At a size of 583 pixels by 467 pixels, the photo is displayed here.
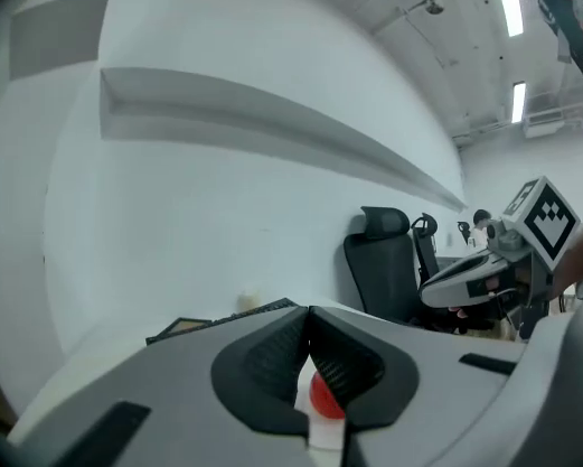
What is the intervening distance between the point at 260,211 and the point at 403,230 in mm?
819

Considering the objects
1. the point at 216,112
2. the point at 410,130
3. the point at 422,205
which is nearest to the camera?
the point at 216,112

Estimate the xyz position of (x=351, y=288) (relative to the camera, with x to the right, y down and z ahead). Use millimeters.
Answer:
(320, 299, 852)

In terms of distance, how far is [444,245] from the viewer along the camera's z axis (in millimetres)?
1876

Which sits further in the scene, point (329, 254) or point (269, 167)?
point (329, 254)

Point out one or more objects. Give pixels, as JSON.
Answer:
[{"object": "apple", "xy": [323, 400]}]

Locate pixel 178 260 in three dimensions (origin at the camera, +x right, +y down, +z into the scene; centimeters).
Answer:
(-35.8, 8.7, 49.0)

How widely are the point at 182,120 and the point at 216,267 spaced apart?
534mm

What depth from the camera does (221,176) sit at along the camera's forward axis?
1.838 feet

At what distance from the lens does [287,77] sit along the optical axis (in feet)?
1.655

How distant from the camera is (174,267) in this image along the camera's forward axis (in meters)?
0.482

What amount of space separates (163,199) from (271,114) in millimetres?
505

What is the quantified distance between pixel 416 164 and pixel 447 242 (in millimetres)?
1799

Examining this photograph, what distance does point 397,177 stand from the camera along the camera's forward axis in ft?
3.847

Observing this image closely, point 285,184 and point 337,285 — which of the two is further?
point 337,285

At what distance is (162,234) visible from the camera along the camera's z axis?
470 millimetres

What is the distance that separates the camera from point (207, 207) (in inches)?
21.23

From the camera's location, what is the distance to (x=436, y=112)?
2019mm
